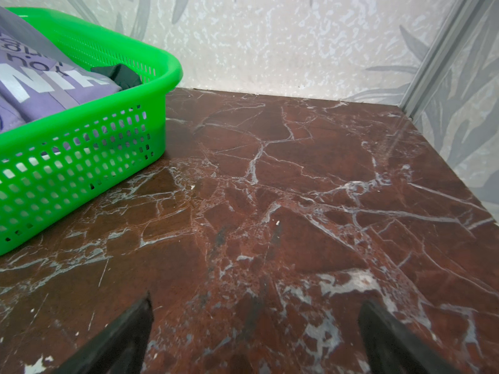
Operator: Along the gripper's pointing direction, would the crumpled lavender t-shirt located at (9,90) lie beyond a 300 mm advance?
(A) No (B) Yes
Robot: A
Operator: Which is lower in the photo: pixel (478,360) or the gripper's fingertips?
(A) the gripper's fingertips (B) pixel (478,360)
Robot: B
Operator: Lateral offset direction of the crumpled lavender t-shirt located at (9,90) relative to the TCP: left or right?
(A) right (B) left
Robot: B
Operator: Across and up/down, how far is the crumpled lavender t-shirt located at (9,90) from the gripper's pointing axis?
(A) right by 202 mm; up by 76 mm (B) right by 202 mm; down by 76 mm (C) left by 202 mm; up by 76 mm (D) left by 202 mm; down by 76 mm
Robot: C
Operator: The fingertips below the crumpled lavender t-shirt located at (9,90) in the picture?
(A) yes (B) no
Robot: A
